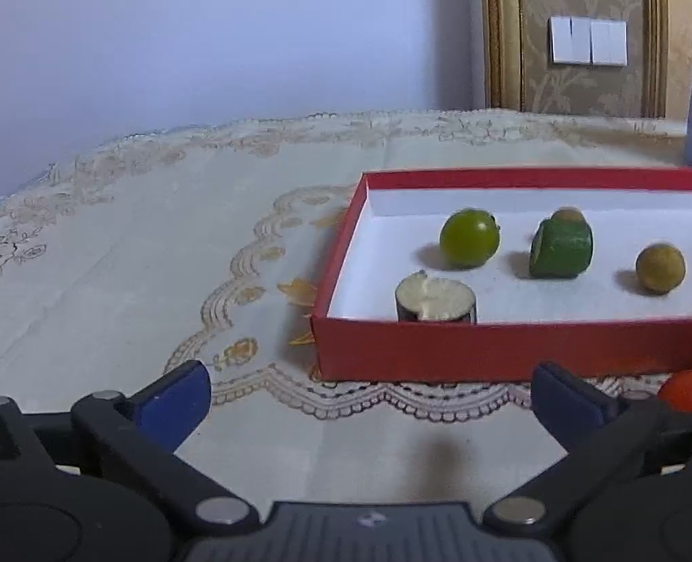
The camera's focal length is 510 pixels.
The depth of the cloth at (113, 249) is 37.0 centimeters.
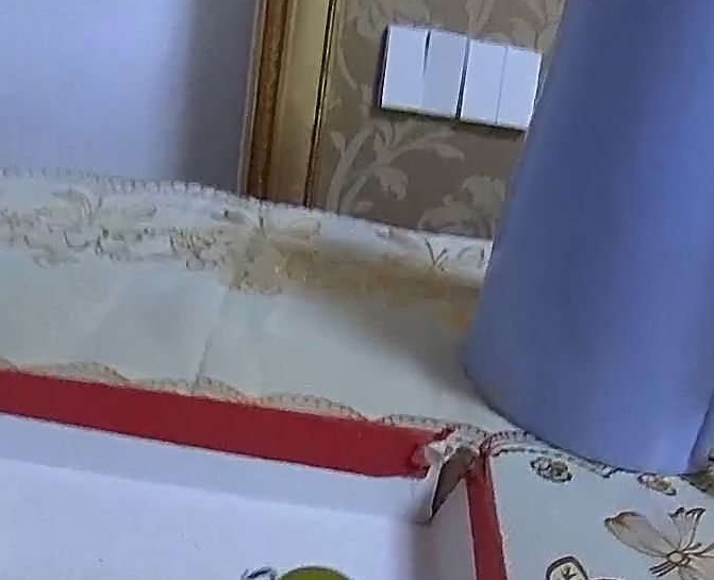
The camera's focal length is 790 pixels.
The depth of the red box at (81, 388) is 25.9 centimeters.
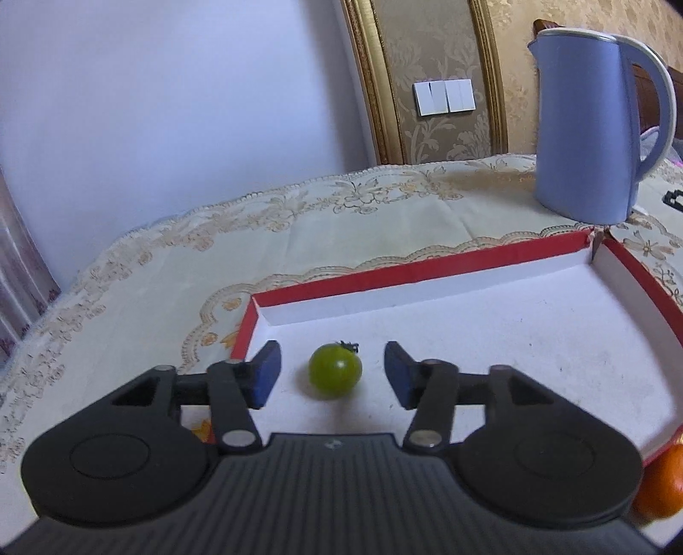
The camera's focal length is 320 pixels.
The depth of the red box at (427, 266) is 23.8 centimeters.
